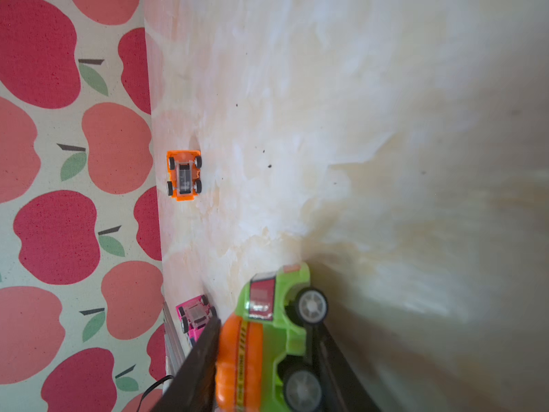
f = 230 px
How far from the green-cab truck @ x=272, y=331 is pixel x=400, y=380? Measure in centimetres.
4.1 cm
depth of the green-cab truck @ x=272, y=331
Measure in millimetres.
Depth: 83 mm.
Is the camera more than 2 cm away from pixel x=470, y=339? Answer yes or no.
Yes
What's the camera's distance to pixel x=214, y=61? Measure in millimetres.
About 167 mm.
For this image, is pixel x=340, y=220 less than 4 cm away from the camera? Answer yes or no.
No
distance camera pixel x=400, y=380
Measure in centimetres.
7.5 cm from the camera.
